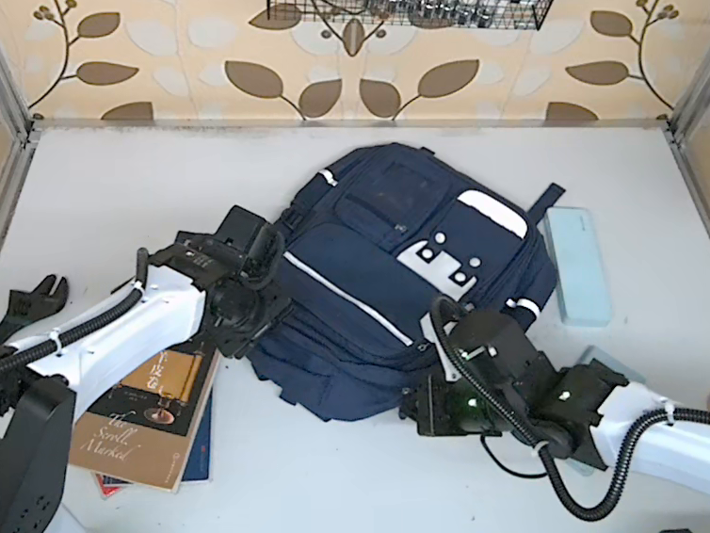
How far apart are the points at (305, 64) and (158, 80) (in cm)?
25.9
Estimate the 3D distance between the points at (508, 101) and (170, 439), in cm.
80.0
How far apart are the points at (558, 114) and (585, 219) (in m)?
0.260
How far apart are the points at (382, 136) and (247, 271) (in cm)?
55.2
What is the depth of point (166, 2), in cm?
107.9
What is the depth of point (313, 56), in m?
1.150
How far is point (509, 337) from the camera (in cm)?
66.7
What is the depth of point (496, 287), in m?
0.964
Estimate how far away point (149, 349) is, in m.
0.574
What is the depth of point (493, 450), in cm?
73.5
